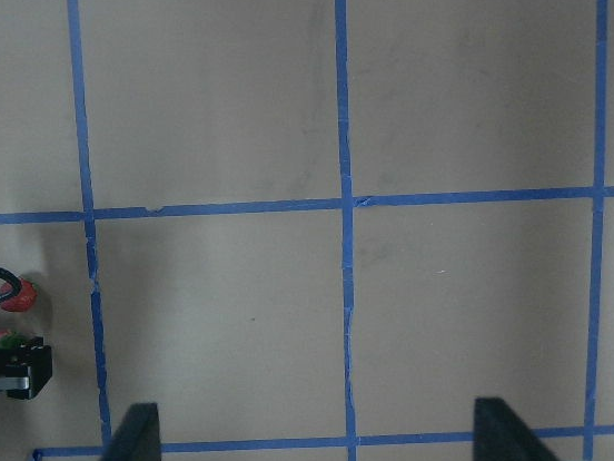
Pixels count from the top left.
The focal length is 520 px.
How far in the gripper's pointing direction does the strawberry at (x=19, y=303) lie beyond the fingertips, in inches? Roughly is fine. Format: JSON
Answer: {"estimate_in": 12}
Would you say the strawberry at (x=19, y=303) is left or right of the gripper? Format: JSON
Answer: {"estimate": "left"}
